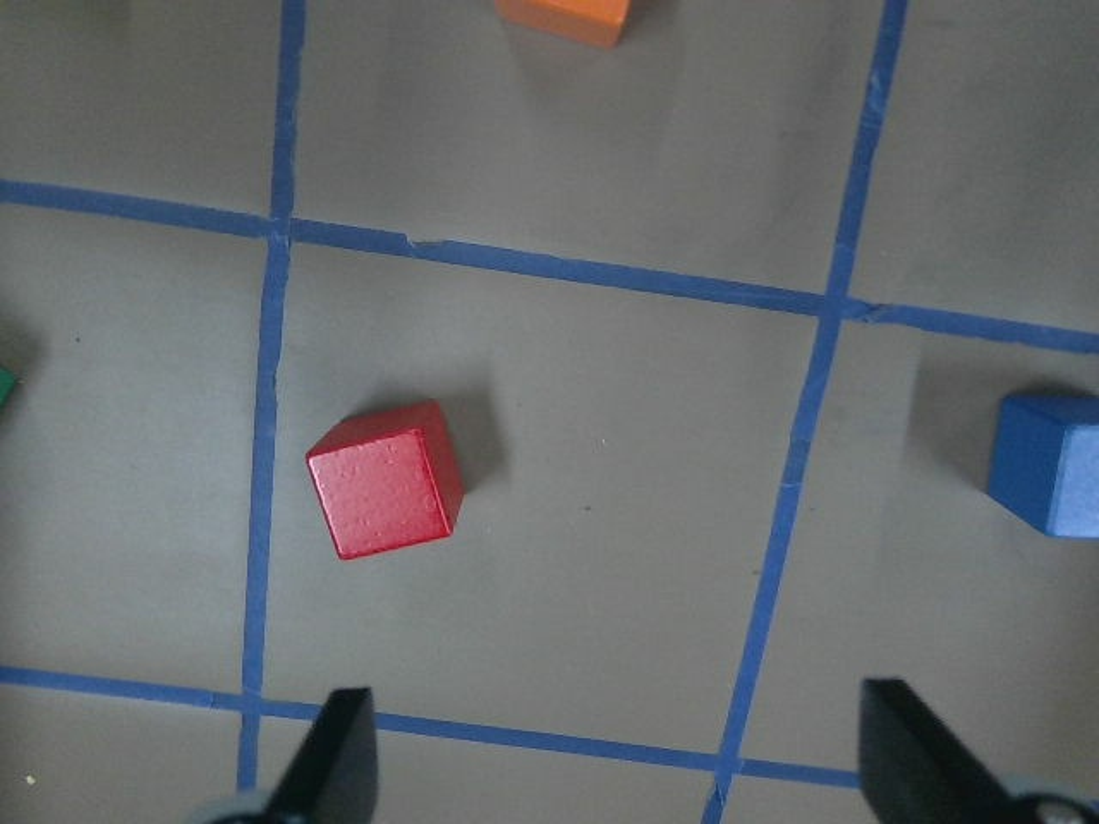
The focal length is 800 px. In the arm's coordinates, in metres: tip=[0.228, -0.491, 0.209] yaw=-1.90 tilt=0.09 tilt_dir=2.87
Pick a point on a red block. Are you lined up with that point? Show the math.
Red block: pixel (383, 471)
Going straight down, the gripper lands at: (579, 453)
Error right in the picture ≈ -0.080 m
Error up in the picture ≈ 0.008 m (as if seen from straight overhead; perspective puts the point's pixel below the landing spot)
Picture right, in the arm's axes = (cos(yaw), sin(yaw)) = (cos(-1.90), sin(-1.90)) = (-0.323, -0.946)
Picture up, in the arm's axes = (-sin(yaw), cos(yaw)) = (0.946, -0.323)
Move = error right × picture right + error up × picture up = -0.080 × (-0.323, -0.946) + 0.008 × (0.946, -0.323) = (0.033, 0.073) m
Target = tip + move = (0.228, -0.491) + (0.033, 0.073) = (0.261, -0.418) m
Distance to move = √(0.033² + 0.073²) = 0.080 m
Lined up (within 0.02 m)? 0.080 ≥ 0.02, so no
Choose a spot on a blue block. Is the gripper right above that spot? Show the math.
Blue block: pixel (1043, 479)
Going straight down, the gripper lands at: (579, 453)
Error right in the picture ≈ 0.191 m
Error up in the picture ≈ -0.006 m
Picture right, in the arm's axes = (cos(yaw), sin(yaw)) = (cos(-1.90), sin(-1.90)) = (-0.323, -0.946)
Picture up, in the arm's axes = (-sin(yaw), cos(yaw)) = (0.946, -0.323)
Move = error right × picture right + error up × picture up = 0.191 × (-0.323, -0.946) + (-0.006) × (0.946, -0.323) = (-0.067, -0.179) m
Target = tip + move = (0.228, -0.491) + (-0.067, -0.179) = (0.161, -0.670) m
Distance to move = √((-0.067)² + (-0.179)²) = 0.191 m
Lined up (within 0.02 m)? 0.191 ≥ 0.02, so no
